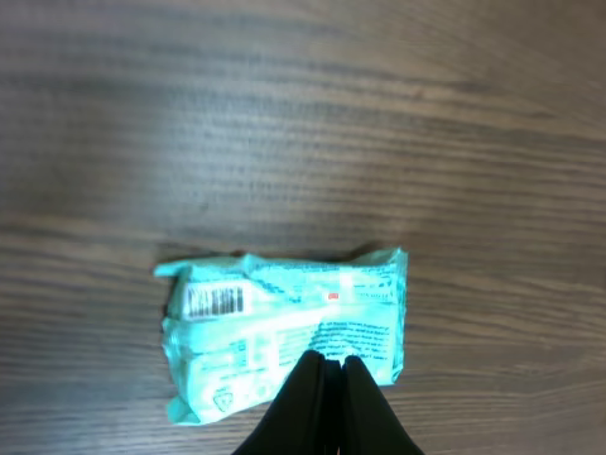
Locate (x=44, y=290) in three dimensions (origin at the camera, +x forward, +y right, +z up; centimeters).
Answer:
(18.1, -11.0, -2.7)

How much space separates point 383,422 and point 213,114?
0.17 metres

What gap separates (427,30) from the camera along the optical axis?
0.23m

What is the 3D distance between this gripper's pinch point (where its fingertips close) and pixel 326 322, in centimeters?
11.2

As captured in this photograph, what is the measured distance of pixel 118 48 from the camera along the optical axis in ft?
0.59

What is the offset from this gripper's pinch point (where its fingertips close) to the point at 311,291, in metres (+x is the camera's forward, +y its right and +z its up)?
(0.107, -0.001, 0.003)

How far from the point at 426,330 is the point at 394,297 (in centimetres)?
6.8

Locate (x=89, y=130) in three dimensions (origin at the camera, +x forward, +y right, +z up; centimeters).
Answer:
(18.0, -9.0, 4.1)

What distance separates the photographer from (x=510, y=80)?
26.3 cm

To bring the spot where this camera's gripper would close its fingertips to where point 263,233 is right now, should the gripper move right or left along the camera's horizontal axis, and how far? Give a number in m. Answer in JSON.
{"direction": "left", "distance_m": 0.026}

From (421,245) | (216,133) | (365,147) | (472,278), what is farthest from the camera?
(472,278)

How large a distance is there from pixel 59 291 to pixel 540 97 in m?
0.31

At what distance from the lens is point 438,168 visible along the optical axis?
0.25m

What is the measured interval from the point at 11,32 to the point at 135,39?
0.144 ft

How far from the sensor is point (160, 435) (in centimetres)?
20.8

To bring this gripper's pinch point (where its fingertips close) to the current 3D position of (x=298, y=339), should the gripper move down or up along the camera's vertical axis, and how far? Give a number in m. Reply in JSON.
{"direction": "down", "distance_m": 0.021}

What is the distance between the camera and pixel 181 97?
7.53 inches

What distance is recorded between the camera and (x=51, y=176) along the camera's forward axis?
0.582ft

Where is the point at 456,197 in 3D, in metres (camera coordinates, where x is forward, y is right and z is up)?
(0.258, 0.099, 0.019)

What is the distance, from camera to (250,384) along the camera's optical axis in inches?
7.71

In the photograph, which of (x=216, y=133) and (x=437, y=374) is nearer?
(x=216, y=133)

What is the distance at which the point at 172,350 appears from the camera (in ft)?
0.63

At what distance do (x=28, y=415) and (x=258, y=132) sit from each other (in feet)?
0.54

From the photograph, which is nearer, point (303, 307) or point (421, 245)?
point (303, 307)

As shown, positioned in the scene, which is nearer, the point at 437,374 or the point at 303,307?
the point at 303,307

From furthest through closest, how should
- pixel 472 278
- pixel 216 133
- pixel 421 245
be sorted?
pixel 472 278 → pixel 421 245 → pixel 216 133

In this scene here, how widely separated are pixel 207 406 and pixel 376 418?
0.481 ft
